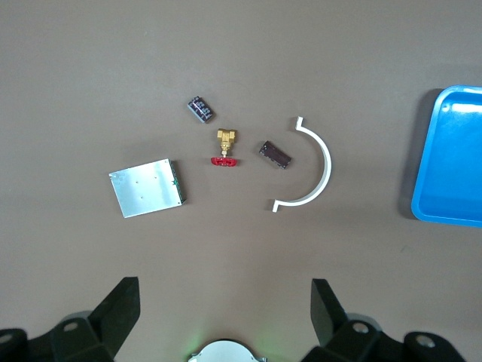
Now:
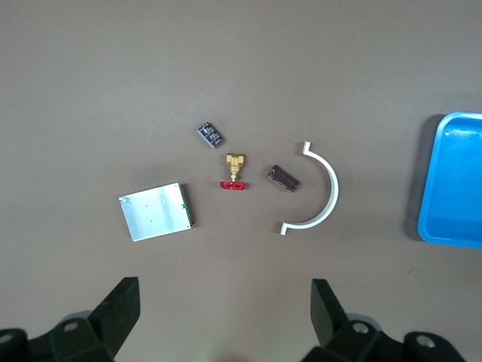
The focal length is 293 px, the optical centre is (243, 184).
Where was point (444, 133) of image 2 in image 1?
[442, 108]
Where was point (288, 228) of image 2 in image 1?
[279, 206]
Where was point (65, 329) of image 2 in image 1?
on the gripper
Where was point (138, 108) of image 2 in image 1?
[126, 82]
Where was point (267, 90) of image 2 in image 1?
[259, 63]
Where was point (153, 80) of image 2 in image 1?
[141, 52]
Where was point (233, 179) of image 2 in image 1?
[224, 155]
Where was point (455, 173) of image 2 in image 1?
[452, 149]
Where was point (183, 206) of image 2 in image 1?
[173, 182]
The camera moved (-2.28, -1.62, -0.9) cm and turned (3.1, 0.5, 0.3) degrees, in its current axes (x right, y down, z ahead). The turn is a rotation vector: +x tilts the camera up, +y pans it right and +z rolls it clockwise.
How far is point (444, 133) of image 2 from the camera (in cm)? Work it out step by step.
Match in image 1: (442, 108)
Lens distortion: small
With the camera's turn undone = (442, 108) rotated by (-3.1, -0.5, -0.3) degrees = (435, 124)
Shift in x = 435 - 444 = -9 px, too small to triangulate
Estimated depth ≈ 58.4 cm
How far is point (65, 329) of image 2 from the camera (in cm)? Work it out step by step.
Match in image 1: it moves with the camera, so can't triangulate
Estimated depth ≈ 10.2 cm
